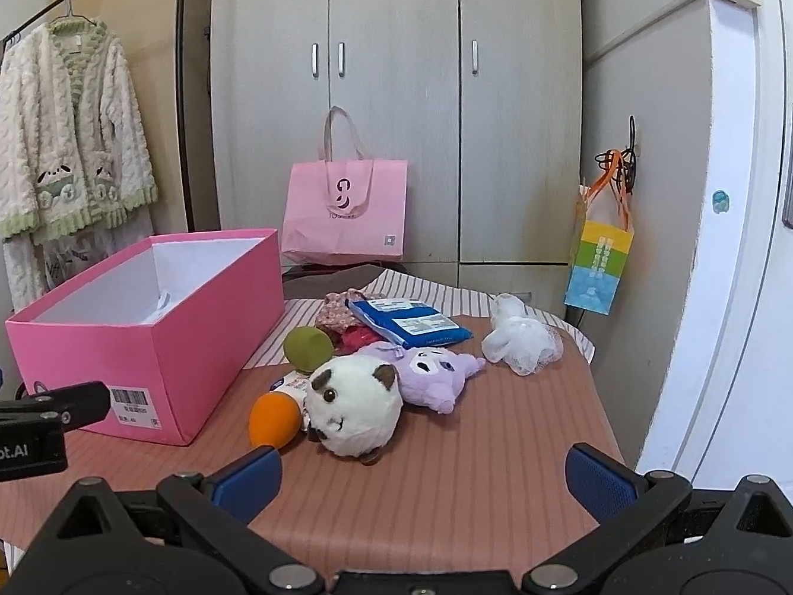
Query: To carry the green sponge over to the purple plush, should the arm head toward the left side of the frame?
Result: no
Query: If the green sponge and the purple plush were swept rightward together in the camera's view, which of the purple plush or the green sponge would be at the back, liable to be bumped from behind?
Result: the green sponge
